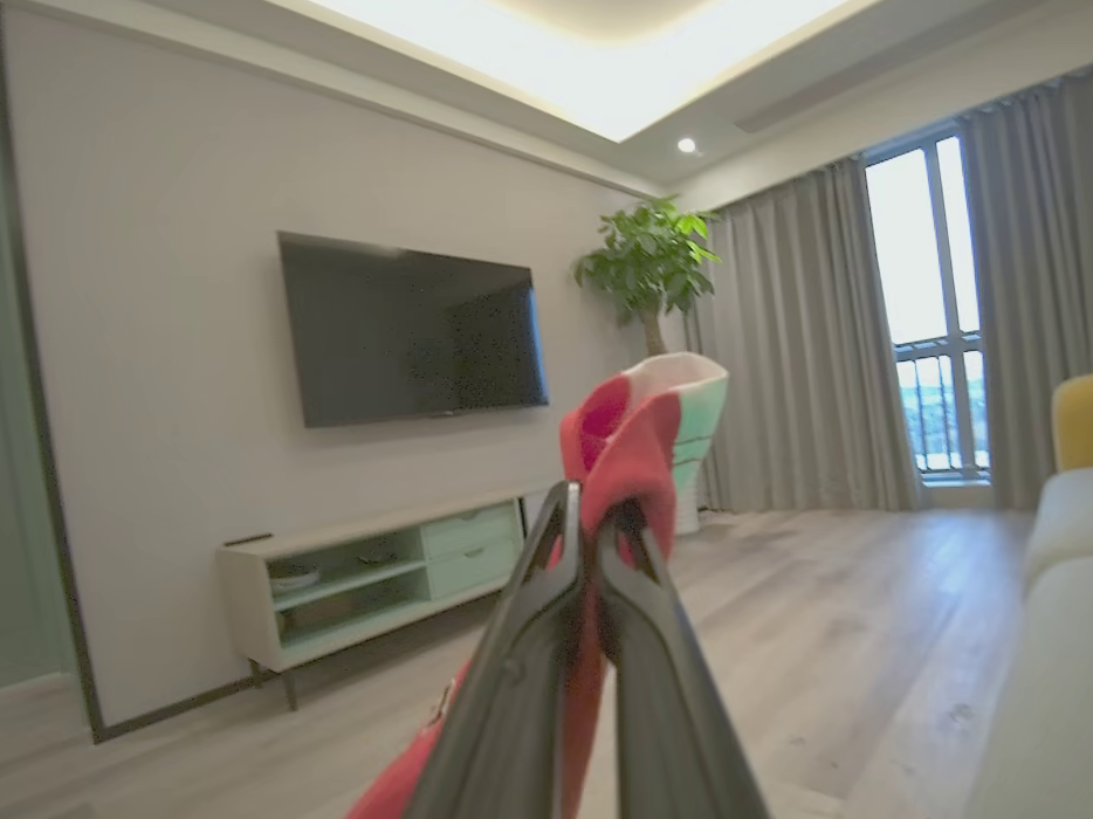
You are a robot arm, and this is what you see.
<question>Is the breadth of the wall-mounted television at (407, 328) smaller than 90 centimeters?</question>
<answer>yes</answer>
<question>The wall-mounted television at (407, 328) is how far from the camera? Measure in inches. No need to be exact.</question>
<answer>95</answer>
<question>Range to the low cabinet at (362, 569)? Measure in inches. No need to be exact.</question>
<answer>81</answer>
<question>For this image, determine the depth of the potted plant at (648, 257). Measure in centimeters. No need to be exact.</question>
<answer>315</answer>
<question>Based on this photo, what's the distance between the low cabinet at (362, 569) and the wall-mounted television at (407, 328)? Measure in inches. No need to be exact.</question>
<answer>39</answer>
